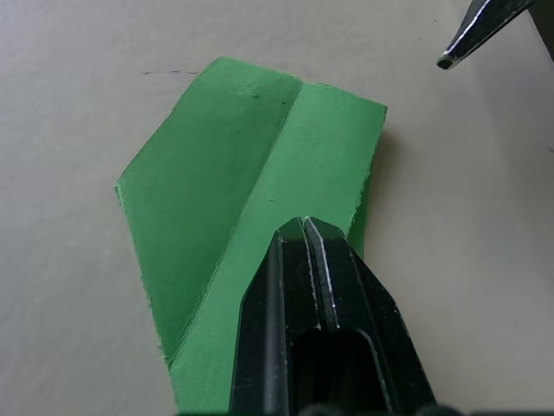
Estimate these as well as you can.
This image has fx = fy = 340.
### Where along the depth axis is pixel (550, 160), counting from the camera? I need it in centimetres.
Roughly 15.2 centimeters

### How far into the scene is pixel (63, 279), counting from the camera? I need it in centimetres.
Roughly 9.6 centimeters

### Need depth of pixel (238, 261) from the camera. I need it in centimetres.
Roughly 10.1 centimeters

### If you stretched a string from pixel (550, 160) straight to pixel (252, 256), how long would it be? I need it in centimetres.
Roughly 14.5 centimeters

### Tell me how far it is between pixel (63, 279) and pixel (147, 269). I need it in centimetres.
Roughly 2.5 centimeters

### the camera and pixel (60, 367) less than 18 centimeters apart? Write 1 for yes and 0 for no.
1

